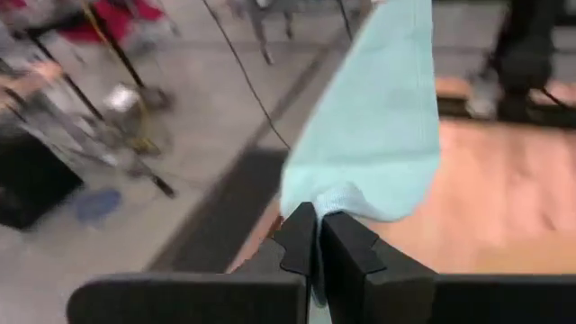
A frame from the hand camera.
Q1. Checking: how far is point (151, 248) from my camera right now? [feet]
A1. 5

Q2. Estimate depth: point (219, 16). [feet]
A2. 14

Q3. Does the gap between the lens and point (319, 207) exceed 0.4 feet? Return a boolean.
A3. false

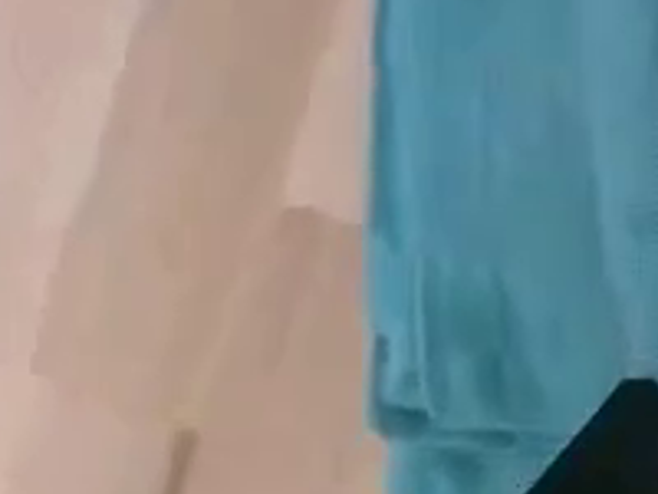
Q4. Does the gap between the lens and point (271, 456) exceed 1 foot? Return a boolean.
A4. false

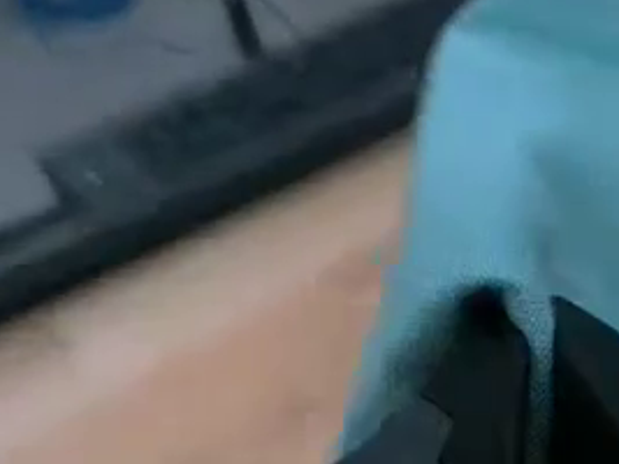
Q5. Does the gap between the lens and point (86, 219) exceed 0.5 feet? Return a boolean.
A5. true

